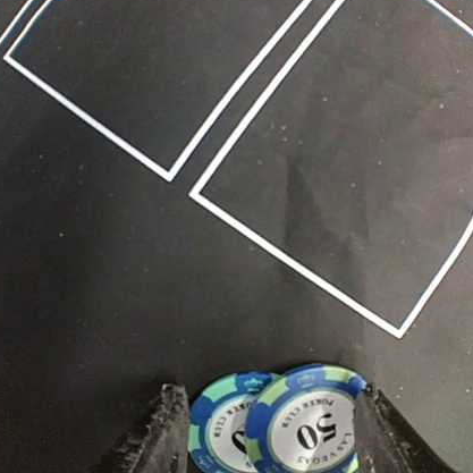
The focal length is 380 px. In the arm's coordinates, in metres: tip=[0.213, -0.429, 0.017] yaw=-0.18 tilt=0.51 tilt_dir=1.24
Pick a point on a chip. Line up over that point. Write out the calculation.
Chip: pixel (298, 430)
Going straight down, the gripper lands at: (271, 406)
Error right in the picture ~ 0.008 m
Error up in the picture ~ -0.008 m
Picture right, in the arm's axes = (cos(yaw), sin(yaw)) = (cos(-0.18), sin(-0.18)) = (0.984, -0.179)
Picture up, in the arm's axes = (-sin(yaw), cos(yaw)) = (0.179, 0.984)
Move = error right * picture right + error up * picture up = 0.008 * (0.984, -0.179) + (-0.008) * (0.179, 0.984) = (0.006, -0.009) m
Target = tip + move = (0.213, -0.429) + (0.006, -0.009) = (0.219, -0.438) m
Length of the move = sqrt(0.006**2 + (-0.009)**2) = 0.011 m
Lined up before the move (within 0.02 m)? 0.011 < 0.02, so yes
